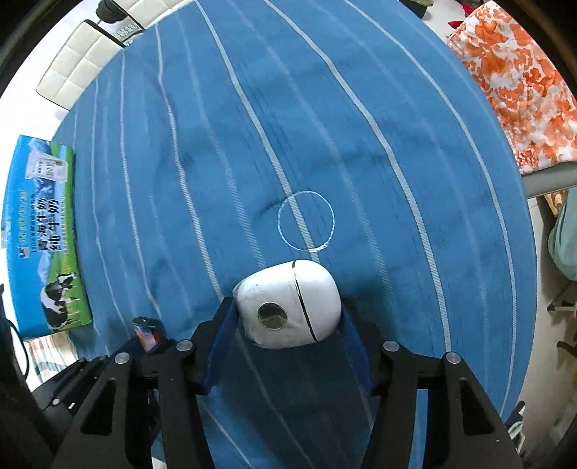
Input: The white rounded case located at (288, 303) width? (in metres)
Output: 0.05 m
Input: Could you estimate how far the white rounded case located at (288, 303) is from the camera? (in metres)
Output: 0.10 m
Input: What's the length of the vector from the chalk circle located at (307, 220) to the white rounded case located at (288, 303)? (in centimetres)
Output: 6 cm
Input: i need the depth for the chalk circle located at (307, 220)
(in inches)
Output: 5 in
